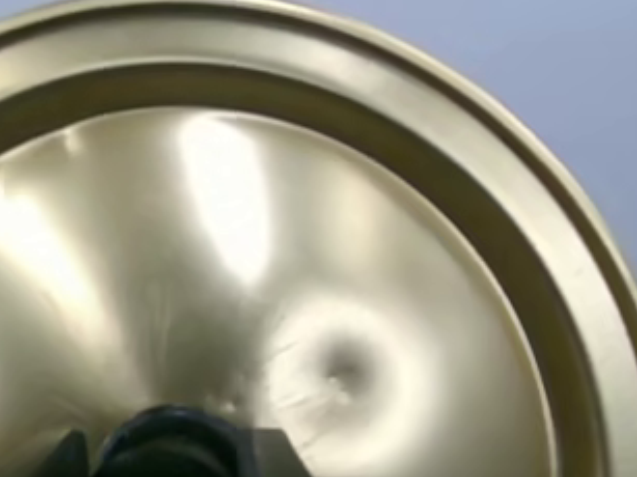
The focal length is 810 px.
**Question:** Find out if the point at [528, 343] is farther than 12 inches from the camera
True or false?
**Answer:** False.

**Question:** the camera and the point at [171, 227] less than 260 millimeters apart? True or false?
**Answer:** True.

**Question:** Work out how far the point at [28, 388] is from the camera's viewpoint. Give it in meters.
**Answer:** About 0.140 meters.

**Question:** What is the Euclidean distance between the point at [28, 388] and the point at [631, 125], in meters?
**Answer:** About 0.263 meters.

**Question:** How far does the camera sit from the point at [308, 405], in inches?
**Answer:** Somewhere near 5.6 inches.

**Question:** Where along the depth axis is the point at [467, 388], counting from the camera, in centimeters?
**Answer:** That's 14.7 centimeters.

